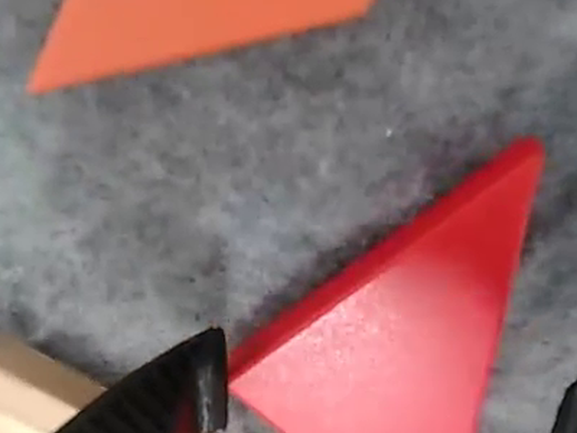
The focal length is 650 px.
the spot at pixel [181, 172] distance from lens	113 mm
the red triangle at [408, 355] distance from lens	121 mm
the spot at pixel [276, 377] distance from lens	123 mm
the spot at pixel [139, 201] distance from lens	116 mm
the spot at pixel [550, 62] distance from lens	106 mm
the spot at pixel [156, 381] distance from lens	105 mm
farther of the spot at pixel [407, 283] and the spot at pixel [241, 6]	the spot at pixel [407, 283]
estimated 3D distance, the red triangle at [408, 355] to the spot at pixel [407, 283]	16 mm
